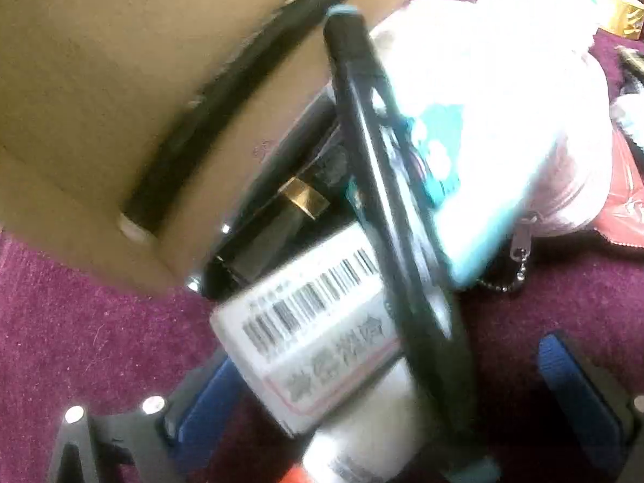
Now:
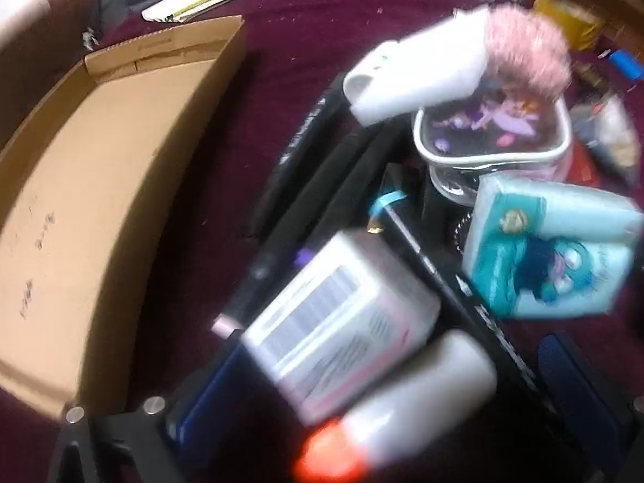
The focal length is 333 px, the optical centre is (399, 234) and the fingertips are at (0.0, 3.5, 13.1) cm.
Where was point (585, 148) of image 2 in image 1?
[633, 147]
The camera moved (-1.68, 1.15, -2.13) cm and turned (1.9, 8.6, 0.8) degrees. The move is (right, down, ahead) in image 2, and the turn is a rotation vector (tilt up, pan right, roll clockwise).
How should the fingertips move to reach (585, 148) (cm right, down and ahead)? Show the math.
Same point in image 1: (633, 147)
Lens distortion: too large to triangulate
Depth ≈ 18.8 cm
Right of the camera ≈ 12.1 cm
Down from the camera ≈ -5.6 cm
From the fingertips = (right, down, depth) - fingertips = (12.1, -5.6, 18.8) - (0.0, 3.5, 13.1) = (12.1, -9.1, 5.7) cm
If I closed now, would that point be between the fingertips? no
